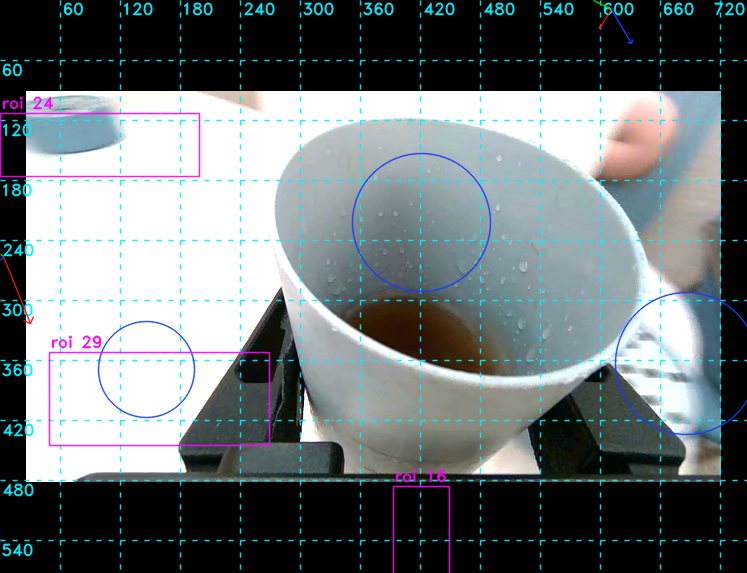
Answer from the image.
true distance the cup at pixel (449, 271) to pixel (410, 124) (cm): 4.5
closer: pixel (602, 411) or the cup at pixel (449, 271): pixel (602, 411)
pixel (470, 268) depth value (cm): 10.6
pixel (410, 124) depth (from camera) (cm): 8.7
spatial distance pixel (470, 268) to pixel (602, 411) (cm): 5.2
